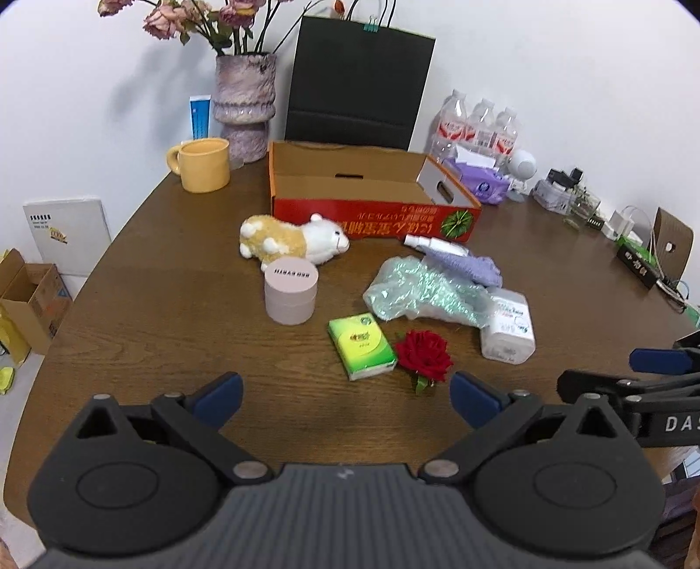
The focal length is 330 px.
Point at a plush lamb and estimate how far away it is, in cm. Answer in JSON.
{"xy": [268, 240], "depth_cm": 35.8}
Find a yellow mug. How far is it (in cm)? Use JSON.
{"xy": [200, 160], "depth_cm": 48.3}
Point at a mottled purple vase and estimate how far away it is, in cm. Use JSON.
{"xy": [244, 95], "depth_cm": 52.0}
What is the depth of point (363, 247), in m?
0.469
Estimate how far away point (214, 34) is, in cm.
41.7
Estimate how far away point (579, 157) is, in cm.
72.4
